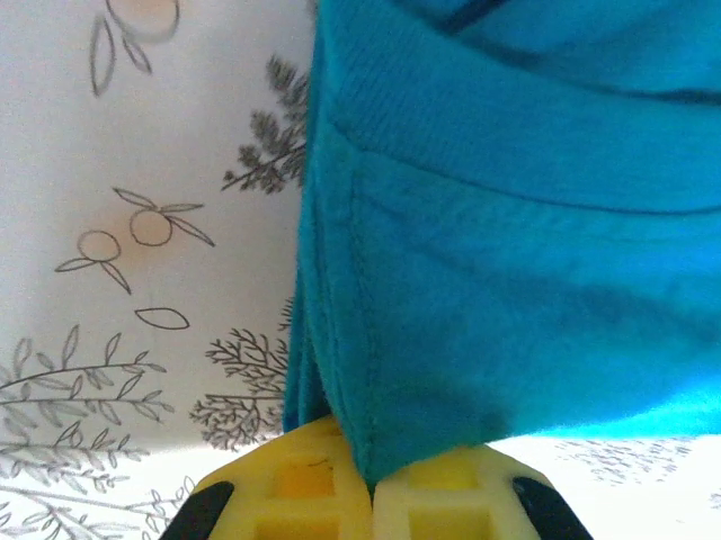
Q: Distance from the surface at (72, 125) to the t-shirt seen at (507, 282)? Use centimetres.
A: approximately 8 cm
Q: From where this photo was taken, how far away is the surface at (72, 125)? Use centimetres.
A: approximately 7 cm
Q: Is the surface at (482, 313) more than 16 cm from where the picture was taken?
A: no
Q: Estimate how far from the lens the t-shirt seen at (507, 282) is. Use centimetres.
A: approximately 9 cm
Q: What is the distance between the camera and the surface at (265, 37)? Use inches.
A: approximately 3 in
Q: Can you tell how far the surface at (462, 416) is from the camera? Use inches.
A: approximately 4 in
